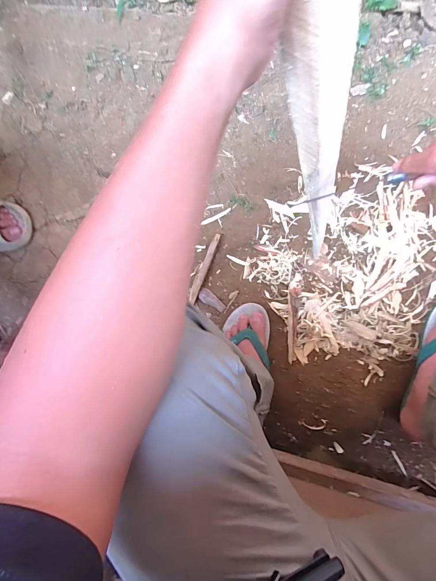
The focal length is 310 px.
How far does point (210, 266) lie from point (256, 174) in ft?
0.738

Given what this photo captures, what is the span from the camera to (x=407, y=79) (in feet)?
2.126

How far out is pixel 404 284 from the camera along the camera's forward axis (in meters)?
0.592

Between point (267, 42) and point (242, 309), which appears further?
point (242, 309)

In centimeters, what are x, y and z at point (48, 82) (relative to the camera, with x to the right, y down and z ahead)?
(-41.7, -51.1, 77.2)

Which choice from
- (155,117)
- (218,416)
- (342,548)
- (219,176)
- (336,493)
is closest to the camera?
(155,117)

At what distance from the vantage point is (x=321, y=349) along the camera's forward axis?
629 millimetres

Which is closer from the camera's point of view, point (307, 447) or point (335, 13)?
point (335, 13)

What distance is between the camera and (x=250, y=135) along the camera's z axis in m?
0.707

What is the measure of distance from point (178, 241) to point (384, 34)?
793 mm

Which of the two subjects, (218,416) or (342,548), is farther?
(342,548)

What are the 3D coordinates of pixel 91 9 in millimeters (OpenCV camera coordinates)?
(-301, -668, 745)

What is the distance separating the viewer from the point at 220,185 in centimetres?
71.4

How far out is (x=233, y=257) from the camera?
0.698 m

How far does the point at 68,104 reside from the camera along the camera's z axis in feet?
2.480

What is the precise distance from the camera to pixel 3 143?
77.0cm

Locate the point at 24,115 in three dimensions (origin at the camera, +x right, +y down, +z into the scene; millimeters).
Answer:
(-474, -430, 770)

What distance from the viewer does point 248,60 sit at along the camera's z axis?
0.172 m

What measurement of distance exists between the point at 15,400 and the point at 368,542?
0.411m

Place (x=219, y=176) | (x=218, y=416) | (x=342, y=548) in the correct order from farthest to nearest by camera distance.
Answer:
1. (x=219, y=176)
2. (x=342, y=548)
3. (x=218, y=416)

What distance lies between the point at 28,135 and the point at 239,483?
0.881 metres

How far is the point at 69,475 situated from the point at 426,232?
0.658m

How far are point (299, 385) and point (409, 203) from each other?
0.411m
